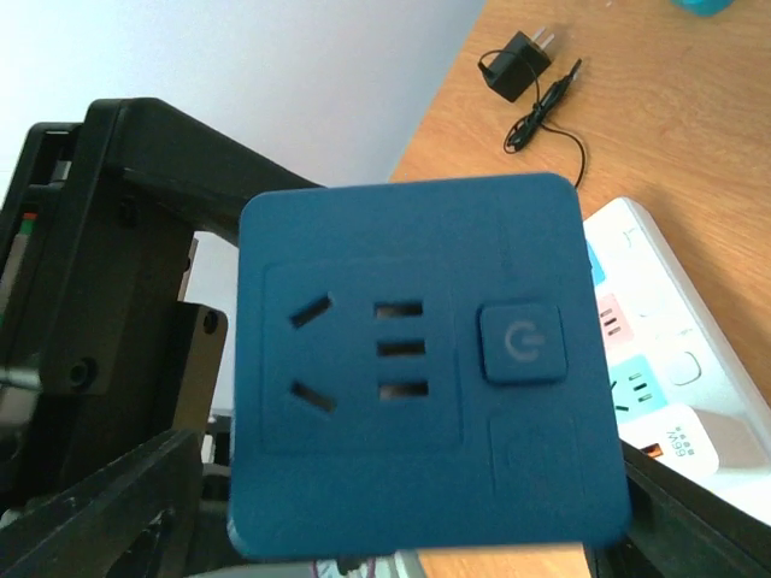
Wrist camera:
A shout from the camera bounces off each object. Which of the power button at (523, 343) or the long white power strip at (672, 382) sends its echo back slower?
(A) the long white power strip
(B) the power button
(A) the long white power strip
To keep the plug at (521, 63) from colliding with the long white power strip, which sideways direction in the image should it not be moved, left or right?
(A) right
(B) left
(A) right
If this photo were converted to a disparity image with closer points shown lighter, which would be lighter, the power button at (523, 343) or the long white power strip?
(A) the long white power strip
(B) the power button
(B) the power button
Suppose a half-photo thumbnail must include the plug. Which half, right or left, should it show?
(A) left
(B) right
(B) right
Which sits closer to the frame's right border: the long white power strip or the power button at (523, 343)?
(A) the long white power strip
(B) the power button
(A) the long white power strip
